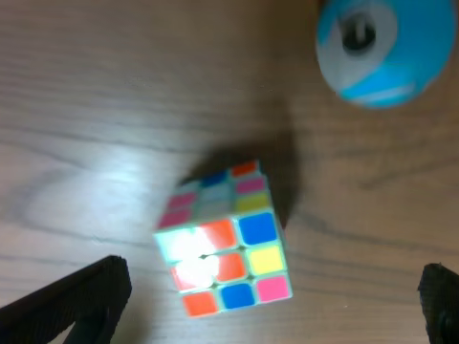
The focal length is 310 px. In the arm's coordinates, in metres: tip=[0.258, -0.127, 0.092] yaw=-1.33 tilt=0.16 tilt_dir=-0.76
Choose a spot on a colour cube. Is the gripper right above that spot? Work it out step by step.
Colour cube: at (218, 235)
Going straight down, the gripper lands at: (257, 213)
Error right in the picture: about -0.018 m
Error up in the picture: about -0.011 m
Picture right, in the arm's axes = (cos(yaw), sin(yaw)) = (cos(-1.33), sin(-1.33)) = (0.238, -0.971)
Picture up, in the arm's axes = (-sin(yaw), cos(yaw)) = (0.971, 0.238)
Move = error right * picture right + error up * picture up = -0.018 * (0.238, -0.971) + (-0.011) * (0.971, 0.238) = (-0.015, 0.015) m
Goal = tip + move = (0.258, -0.127) + (-0.015, 0.015) = (0.243, -0.112) m
Length of the move = sqrt((-0.015)^2 + 0.015^2) = 0.021 m
Lined up (within 0.02 m)? 0.021 >= 0.02, so no
